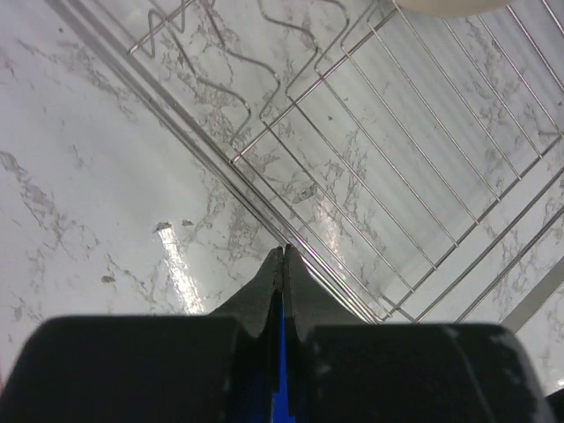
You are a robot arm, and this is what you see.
the depth at point (450, 215)? A rough figure will do. Tell me briefly.
Answer: 13 inches, roughly.
Is point (507, 278) nearer the camera than point (20, 118), or is it the reverse? Answer in a sentence.
Answer: It looks like point (20, 118) is nearer.
So how far away from us is point (115, 259) in this picture? A rough figure will do. Answer in a sentence.
Answer: It's 11 inches away.
Point (50, 64) — depth? A rough figure will do. Answer in a sentence.
Answer: It's roughly 10 inches from the lens.
How far away from the viewer does point (189, 199) sit? A rough figure will do. Tell me briefly.
Answer: Roughly 12 inches.
What is the true 3D distance from point (507, 278) to point (450, 215)? A rough figure will do. Tell me briefly.
Answer: Somewhere around 4 inches.
Need depth of point (116, 298) from the camera. A rough figure will do. Tell me briefly.
Answer: Around 11 inches.
